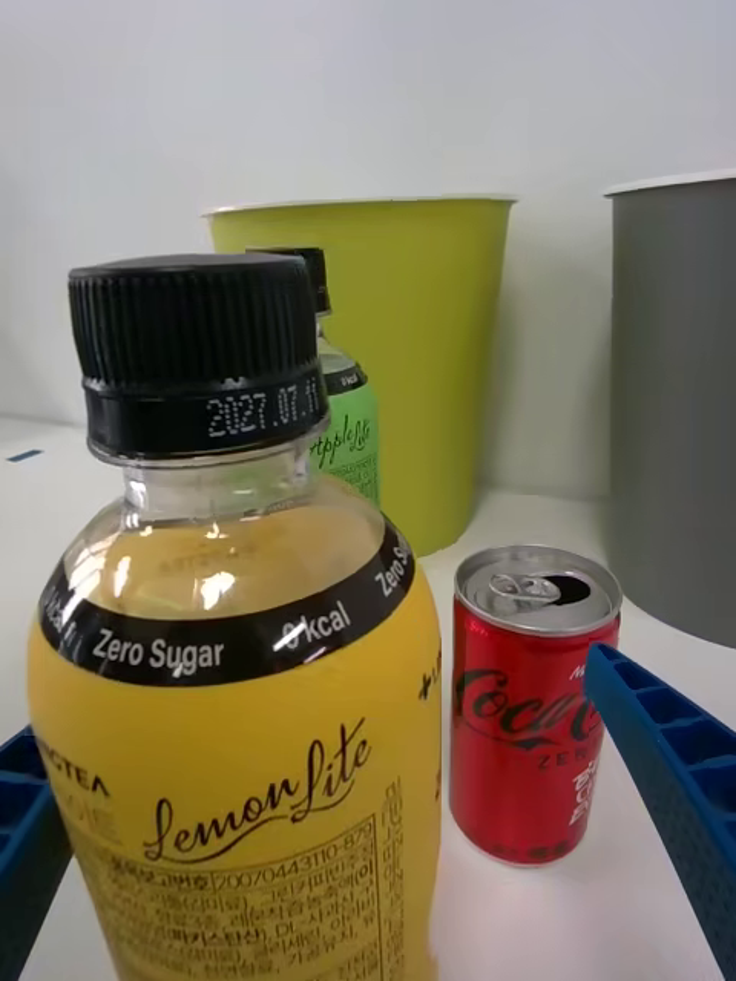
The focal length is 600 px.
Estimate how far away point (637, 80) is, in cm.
38.7
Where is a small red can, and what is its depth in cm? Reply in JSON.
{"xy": [525, 751], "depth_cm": 19.0}
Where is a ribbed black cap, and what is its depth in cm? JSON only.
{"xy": [157, 356], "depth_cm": 8.9}
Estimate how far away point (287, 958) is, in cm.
10.8
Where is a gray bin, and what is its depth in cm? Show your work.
Position in the image: (673, 376)
Opposite edges: (672, 180), (672, 624)
Span in the image = 624 - 180 = 444 px
Real span ~ 23.1 cm
Distance from the camera = focal length * real span / span in the image = 600 * 23.1 / 444 = 31.2 cm
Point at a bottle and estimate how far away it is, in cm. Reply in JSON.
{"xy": [236, 707], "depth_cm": 8.9}
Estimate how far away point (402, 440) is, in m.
0.380
